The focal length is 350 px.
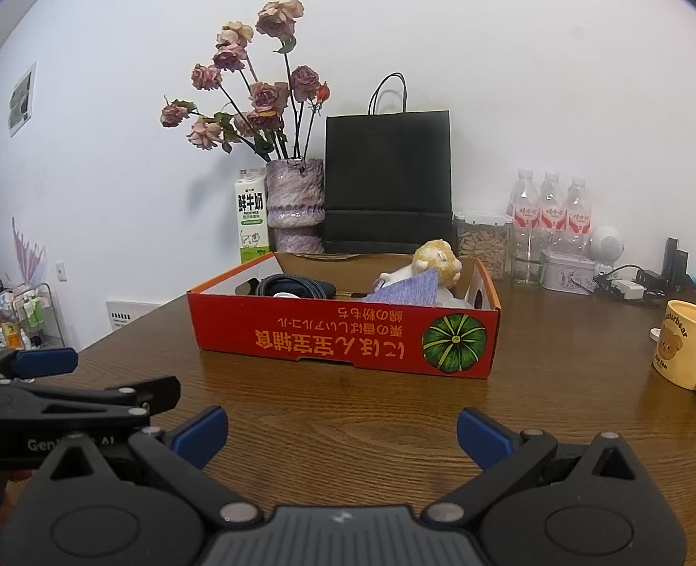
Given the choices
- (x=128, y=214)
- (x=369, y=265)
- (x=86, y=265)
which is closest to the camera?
(x=369, y=265)

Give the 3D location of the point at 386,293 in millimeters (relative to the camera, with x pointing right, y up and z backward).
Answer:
(45, -13, -421)

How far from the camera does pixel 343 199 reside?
0.70m

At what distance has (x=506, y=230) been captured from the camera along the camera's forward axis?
0.62m

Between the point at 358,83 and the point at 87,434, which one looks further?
the point at 358,83

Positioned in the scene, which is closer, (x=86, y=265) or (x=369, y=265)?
(x=369, y=265)

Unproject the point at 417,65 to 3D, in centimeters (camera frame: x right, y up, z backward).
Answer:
(15.7, 50.0, -68.2)

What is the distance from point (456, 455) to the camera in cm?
21.7

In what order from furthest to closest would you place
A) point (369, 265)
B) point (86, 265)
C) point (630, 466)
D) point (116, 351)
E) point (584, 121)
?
point (86, 265) > point (584, 121) > point (369, 265) > point (116, 351) > point (630, 466)

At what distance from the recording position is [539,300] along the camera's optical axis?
0.54 meters

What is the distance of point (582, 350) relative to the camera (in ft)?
1.17

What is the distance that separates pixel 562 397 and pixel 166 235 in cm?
109.8

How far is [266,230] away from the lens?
0.80m

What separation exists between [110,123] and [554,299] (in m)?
1.42

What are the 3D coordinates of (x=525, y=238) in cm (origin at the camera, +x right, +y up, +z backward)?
(34.2, 9.4, -62.0)

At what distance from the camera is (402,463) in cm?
21.5

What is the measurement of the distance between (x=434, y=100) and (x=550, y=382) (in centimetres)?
64.5

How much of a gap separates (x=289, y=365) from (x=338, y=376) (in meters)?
0.06

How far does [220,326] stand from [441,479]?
27.9 centimetres

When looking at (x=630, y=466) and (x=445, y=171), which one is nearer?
(x=630, y=466)

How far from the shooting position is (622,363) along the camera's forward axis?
315 millimetres

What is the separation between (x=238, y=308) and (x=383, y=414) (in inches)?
7.31

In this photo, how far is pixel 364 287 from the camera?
0.56 m
